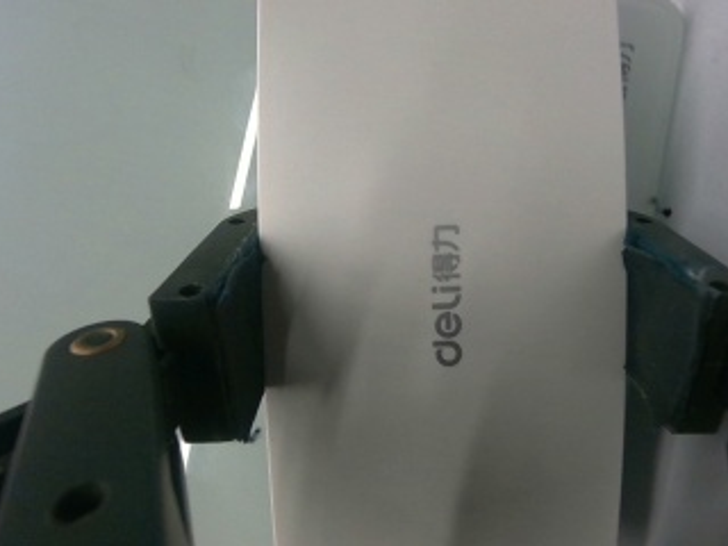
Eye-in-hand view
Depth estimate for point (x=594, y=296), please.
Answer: 8.2cm.
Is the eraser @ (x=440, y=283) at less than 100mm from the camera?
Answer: Yep.
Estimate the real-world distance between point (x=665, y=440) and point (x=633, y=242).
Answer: 5.2cm.
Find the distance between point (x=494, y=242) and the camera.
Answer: 8.4cm.
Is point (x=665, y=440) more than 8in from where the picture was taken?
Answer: Nope.
